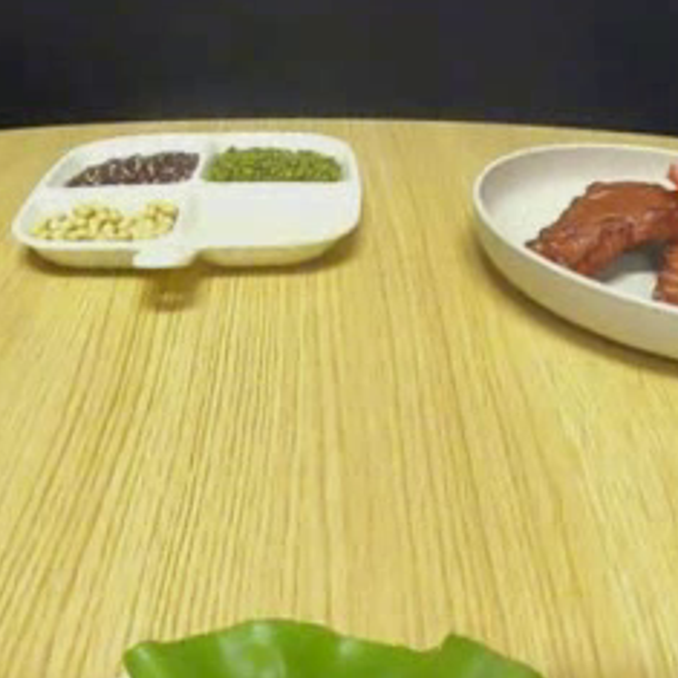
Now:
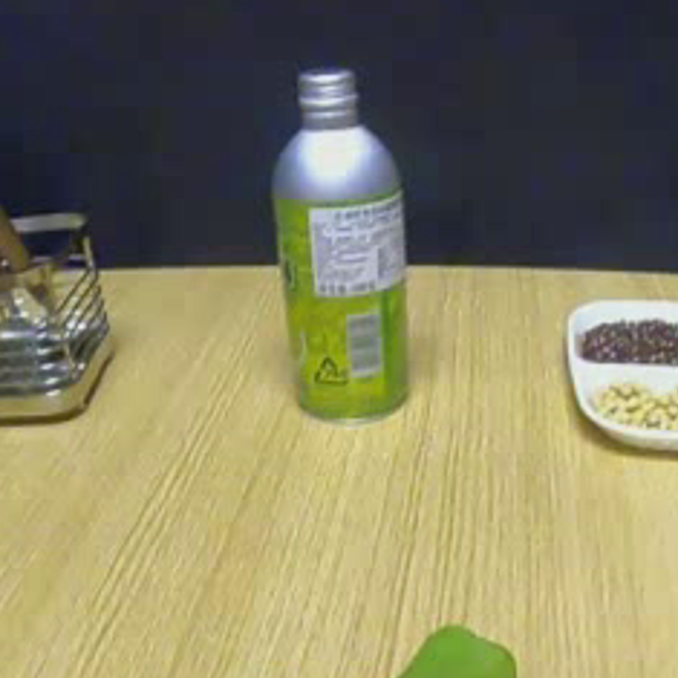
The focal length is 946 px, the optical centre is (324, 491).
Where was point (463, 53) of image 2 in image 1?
out of view
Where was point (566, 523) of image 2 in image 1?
out of view
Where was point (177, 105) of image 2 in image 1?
out of view
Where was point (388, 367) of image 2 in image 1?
out of view
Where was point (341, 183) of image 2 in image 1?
out of view
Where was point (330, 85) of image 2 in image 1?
out of view
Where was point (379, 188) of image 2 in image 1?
out of view
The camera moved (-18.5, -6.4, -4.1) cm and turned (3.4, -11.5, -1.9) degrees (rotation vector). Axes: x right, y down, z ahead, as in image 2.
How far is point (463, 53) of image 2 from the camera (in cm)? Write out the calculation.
Same point in image 1: out of view, so can't triangulate
Depth by eye: about 64.0 cm
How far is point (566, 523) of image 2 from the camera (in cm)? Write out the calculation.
Same point in image 1: out of view, so can't triangulate
Depth by eye: about 41.5 cm
